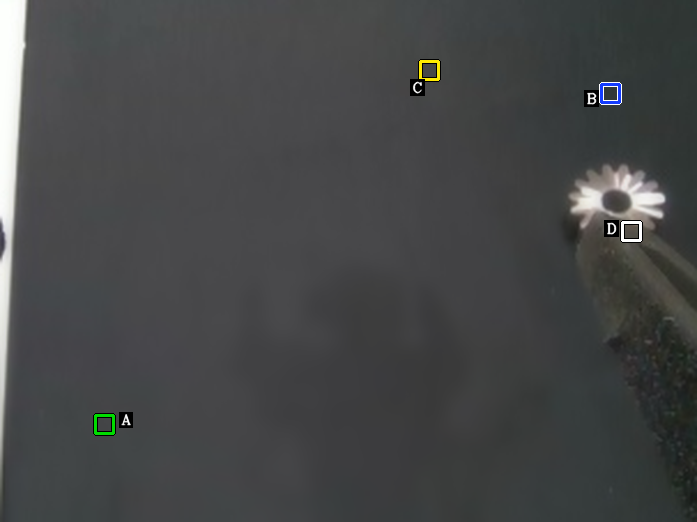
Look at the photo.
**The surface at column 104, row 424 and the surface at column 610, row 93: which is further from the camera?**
surface at column 610, row 93

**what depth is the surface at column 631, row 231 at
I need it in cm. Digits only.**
12.5

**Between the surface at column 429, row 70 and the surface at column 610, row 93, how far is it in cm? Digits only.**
12.1

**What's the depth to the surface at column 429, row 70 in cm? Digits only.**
55.1

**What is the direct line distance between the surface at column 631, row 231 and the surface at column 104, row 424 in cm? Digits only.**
40.0

